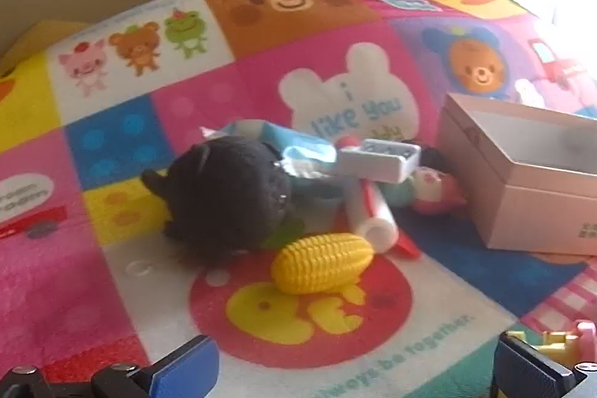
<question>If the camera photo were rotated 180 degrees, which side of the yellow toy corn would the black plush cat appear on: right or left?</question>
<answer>right</answer>
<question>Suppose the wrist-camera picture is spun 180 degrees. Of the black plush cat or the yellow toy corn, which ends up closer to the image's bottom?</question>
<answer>the black plush cat</answer>
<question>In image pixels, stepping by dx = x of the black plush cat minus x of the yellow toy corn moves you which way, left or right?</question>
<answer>left</answer>
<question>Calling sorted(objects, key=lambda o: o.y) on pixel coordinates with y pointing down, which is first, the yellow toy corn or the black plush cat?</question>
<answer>the black plush cat</answer>
